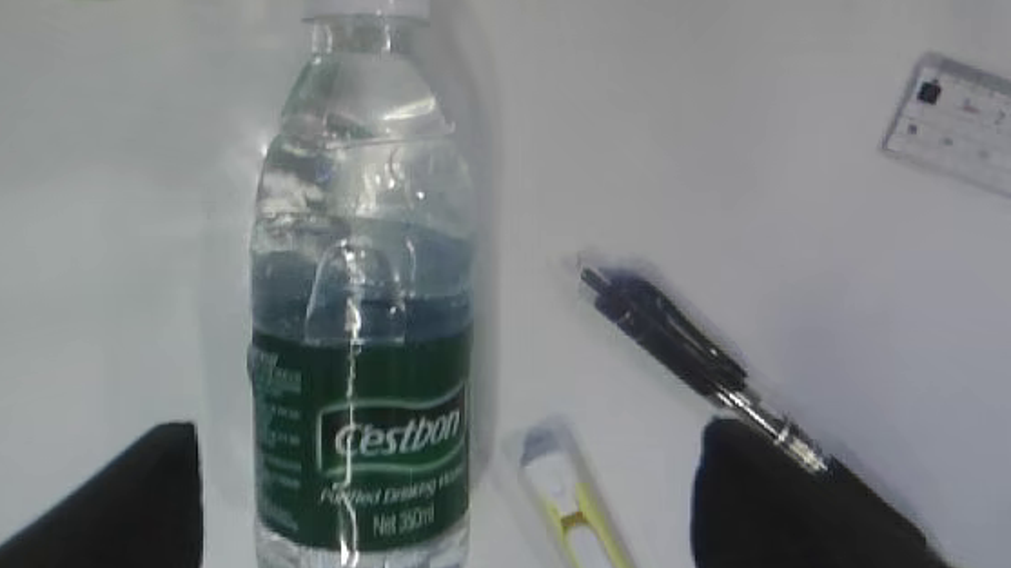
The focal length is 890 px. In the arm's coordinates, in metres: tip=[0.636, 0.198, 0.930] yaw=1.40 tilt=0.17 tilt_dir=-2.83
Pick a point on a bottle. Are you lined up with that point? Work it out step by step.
Bottle: at (363, 229)
Where the gripper would land: (479, 268)
Offset right in the image ≈ -0.027 m
Offset up in the image ≈ 0.016 m
Image right, in the arm's axes = (cos(yaw), sin(yaw)) = (cos(1.40), sin(1.40)) = (0.170, 0.985)
Image up, in the arm's axes = (-sin(yaw), cos(yaw)) = (-0.985, 0.170)
Move = offset right × image right + offset up × image up = -0.027 × (0.170, 0.985) + 0.016 × (-0.985, 0.170) = (-0.020, -0.024) m
Target = tip + move = (0.636, 0.198) + (-0.020, -0.024) = (0.616, 0.174) m
Length of the move = √((-0.020)² + (-0.024)²) = 0.031 m
Lined up (within 0.02 m)? 0.031 ≥ 0.02, so no
